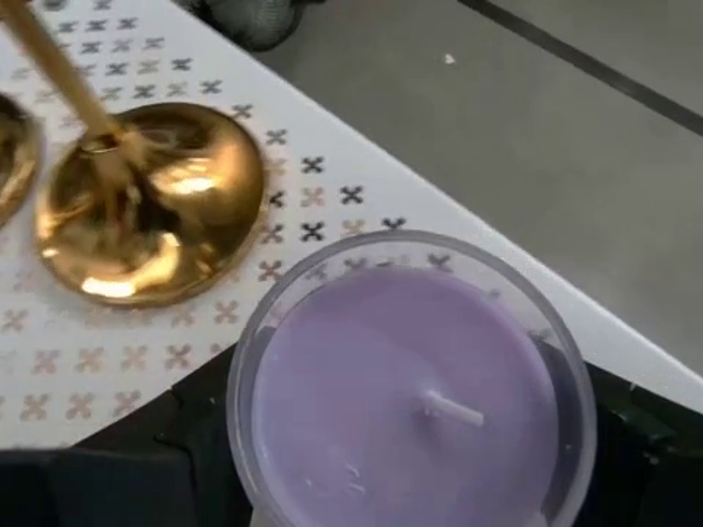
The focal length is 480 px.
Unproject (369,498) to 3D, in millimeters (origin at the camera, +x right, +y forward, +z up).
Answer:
(3, 67, -33)

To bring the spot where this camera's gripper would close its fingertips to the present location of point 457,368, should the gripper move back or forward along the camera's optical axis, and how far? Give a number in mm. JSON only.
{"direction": "back", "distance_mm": 35}

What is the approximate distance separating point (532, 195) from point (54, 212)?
1.34 meters

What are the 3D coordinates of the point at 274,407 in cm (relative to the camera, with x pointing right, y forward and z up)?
(-1.2, 7.2, -2.2)

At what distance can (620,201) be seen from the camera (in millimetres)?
1312

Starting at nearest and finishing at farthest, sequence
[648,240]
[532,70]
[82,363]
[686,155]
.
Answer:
[82,363]
[648,240]
[686,155]
[532,70]

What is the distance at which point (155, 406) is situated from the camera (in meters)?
0.07

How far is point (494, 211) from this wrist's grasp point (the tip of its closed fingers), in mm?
1254

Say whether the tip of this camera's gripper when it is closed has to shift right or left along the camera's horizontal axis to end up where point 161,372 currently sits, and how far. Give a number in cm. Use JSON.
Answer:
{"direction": "left", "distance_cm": 5.7}

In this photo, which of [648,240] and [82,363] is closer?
[82,363]

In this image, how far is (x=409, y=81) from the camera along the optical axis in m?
1.52

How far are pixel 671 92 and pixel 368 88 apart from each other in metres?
0.95

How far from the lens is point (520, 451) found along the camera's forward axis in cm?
7.0

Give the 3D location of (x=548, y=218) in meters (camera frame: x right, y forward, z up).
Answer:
(0.533, 1.285, 0.121)

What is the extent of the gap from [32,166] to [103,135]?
0.05m

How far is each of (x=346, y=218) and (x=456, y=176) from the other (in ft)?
4.17

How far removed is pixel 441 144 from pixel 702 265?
29.77 inches

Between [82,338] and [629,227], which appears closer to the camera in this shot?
[82,338]

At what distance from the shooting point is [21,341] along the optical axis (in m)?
0.12

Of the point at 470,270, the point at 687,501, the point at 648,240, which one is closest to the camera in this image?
the point at 687,501

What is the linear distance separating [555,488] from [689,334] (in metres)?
1.33

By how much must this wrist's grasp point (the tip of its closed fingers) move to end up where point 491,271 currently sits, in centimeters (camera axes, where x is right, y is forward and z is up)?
(1.5, -2.8, 1.8)

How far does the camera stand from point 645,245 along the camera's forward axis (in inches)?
49.20

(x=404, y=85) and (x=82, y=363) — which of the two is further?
(x=404, y=85)

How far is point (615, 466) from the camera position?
0.214 feet

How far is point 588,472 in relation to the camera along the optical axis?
0.07 meters

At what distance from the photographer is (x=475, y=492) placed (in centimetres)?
6.8
